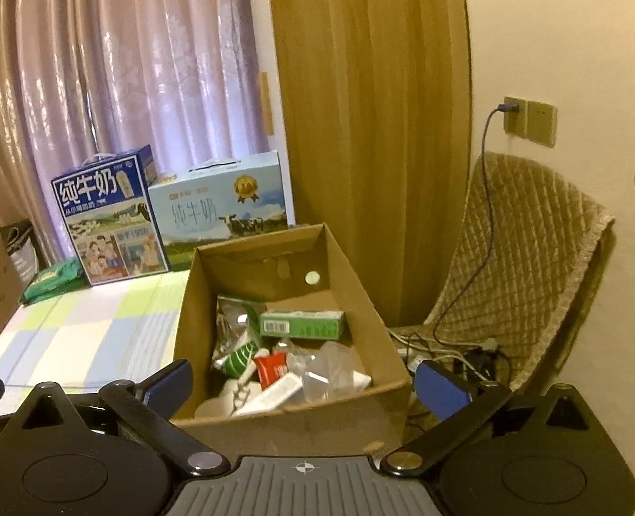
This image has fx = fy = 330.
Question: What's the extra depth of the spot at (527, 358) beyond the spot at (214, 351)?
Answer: 5.0 in.

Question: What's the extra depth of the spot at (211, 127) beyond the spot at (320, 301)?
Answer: 34.0 in.

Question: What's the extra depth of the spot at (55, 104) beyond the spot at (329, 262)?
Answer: 23.7 in.

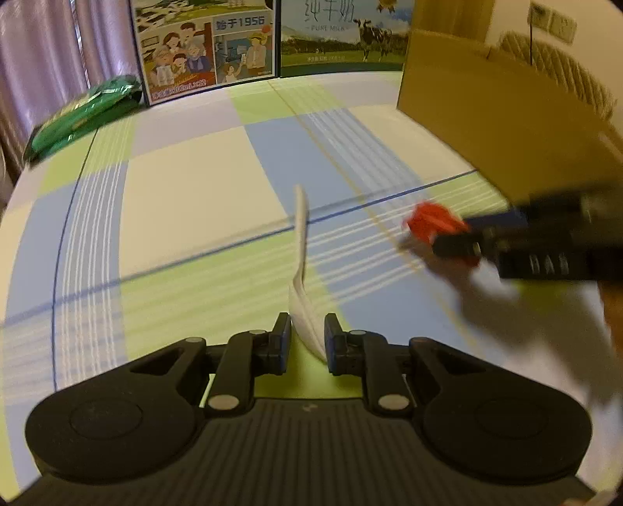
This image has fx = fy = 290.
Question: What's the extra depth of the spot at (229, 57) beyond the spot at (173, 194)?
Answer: 4.7 in.

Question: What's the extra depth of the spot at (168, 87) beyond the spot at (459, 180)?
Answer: 2.8 in.

